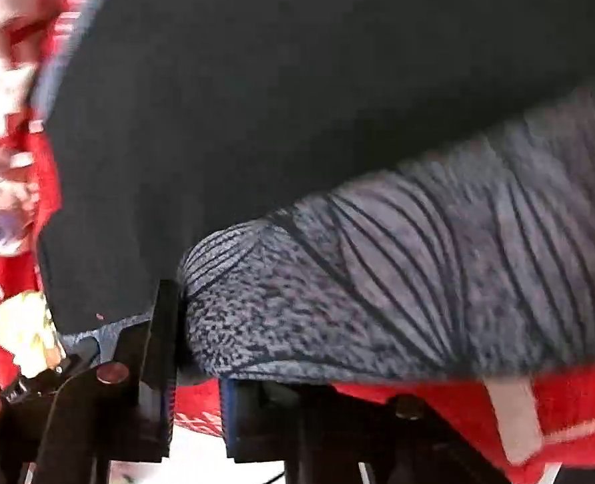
The camera's distance to the point at (269, 348) comes out to 9 centimeters.
The direct distance between the point at (255, 38) and the point at (201, 115) works out to 5 centimeters.
Along the camera's viewing axis, the point at (377, 421) is 7 centimeters out.
The point at (269, 348) and the point at (219, 125) sit about 13 centimeters from each other.
From the point at (377, 421) to the point at (155, 265) it is 17 centimeters.
